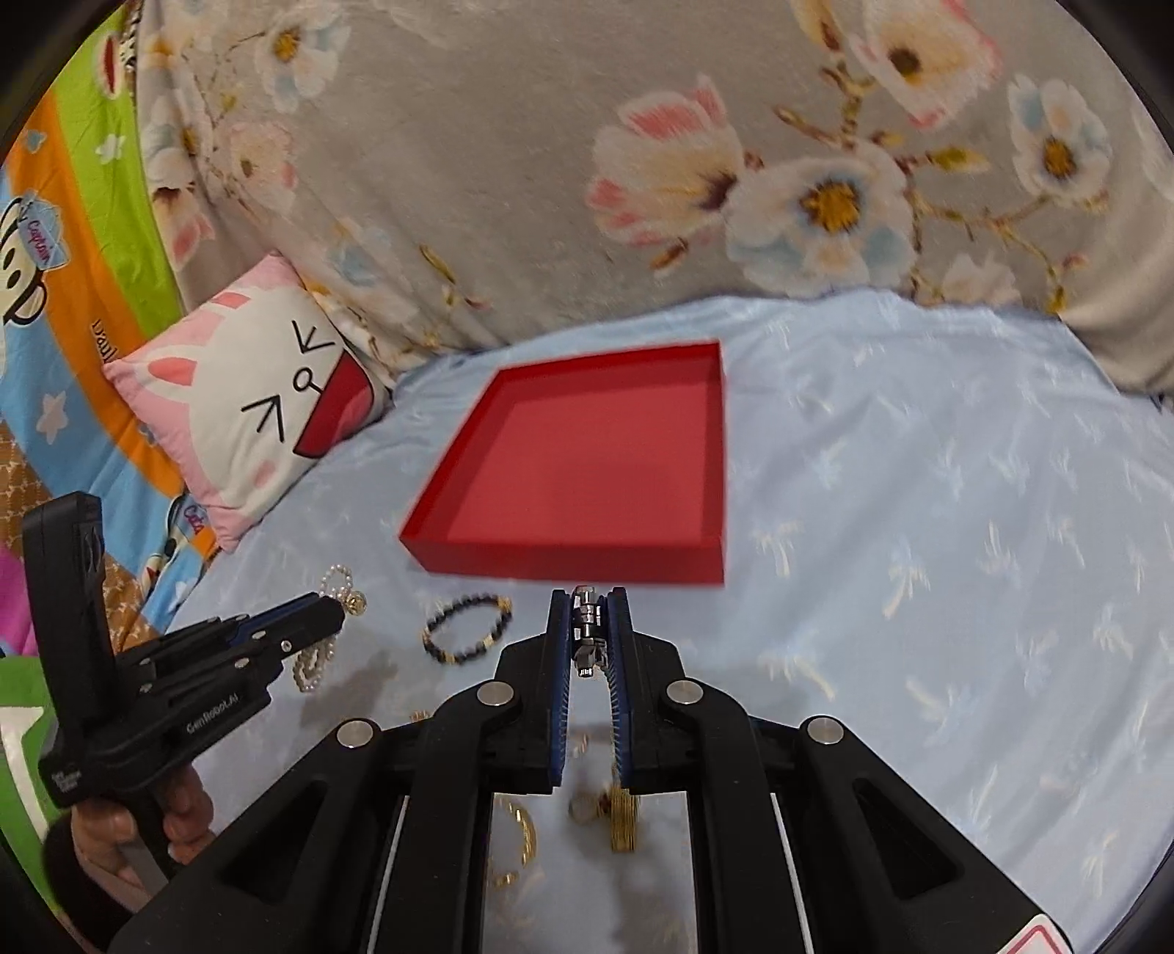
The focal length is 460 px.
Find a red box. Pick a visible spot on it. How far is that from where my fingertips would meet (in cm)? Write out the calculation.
Where the fingertips would meet: at (593, 618), depth ~ 12.9 cm
Red box: at (587, 470), depth ~ 40.4 cm
Ahead = object depth - fingertip depth = 40.4 - 12.9 = 27.5 cm
Right of the fingertips ~ -0.3 cm
Down from the fingertips ~ -5.7 cm
Straight-line distance = sqrt(ahead**2 + right**2 + down**2) = sqrt(27.5**2 + (-0.3)**2 + (-5.7)**2) = 28.1 cm
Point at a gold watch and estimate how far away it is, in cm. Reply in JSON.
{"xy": [624, 821], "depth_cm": 18.9}
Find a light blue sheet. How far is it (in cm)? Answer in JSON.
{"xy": [954, 551], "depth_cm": 24.0}
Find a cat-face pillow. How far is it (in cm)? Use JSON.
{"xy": [249, 396], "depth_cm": 48.1}
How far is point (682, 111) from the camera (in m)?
0.314
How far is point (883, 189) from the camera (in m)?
0.315
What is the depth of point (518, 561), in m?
0.314
